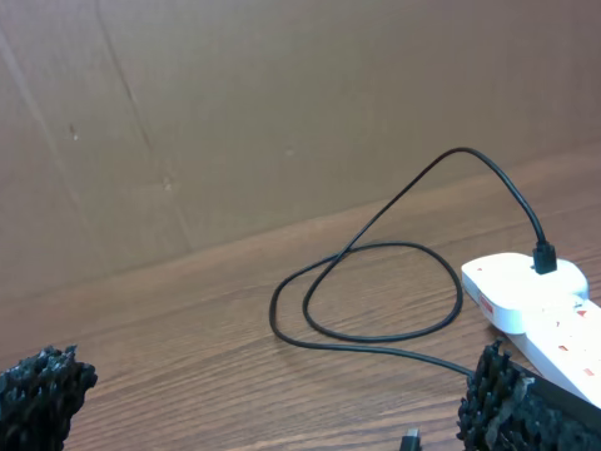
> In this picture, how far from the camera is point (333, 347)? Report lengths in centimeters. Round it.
36cm
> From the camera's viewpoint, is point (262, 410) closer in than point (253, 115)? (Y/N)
Y
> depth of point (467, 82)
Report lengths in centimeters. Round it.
60cm
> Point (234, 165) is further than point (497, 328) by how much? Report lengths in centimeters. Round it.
29cm
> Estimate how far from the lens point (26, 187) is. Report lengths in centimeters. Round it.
59cm
